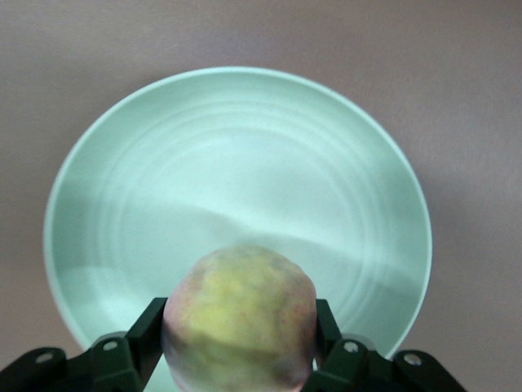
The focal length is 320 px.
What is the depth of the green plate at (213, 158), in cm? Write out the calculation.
True size ≈ 21.7 cm
Opposite edges: (48, 203), (427, 215)
Size in pixels = √((427 - 48)² + (215 - 203)²) = 379 px
Distance from the camera = focal length · true size / size in pixels = 320 · 21.7 / 379 = 18.3 cm
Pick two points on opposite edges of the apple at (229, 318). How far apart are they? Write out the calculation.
True size ≈ 6.2 cm
Opposite edges: (163, 318), (316, 318)
Size in pixels = 316 - 163 = 153 px
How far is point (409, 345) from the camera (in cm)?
23.2
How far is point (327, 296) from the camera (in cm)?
21.5
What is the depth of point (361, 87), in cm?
18.8
